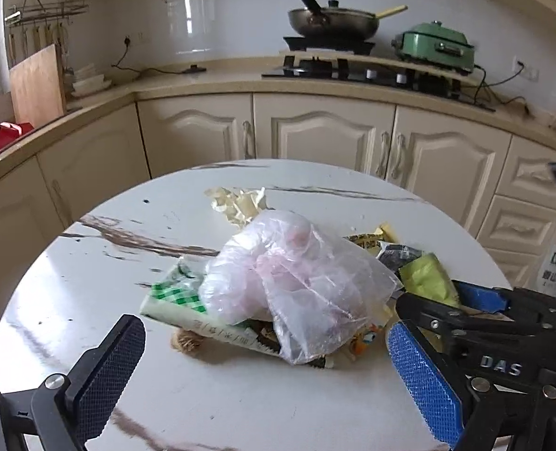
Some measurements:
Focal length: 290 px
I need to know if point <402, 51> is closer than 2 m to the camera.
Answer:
yes
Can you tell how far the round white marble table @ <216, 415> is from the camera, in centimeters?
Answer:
Roughly 15.6 cm from the viewpoint.
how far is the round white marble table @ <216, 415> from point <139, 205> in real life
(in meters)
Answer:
I'd say 0.294 m.
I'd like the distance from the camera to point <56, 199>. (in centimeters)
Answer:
Roughly 63.2 cm.
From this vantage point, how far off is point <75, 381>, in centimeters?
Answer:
The camera is 5.9 cm from point <75, 381>.
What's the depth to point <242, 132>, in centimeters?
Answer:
Roughly 95.9 cm from the viewpoint.
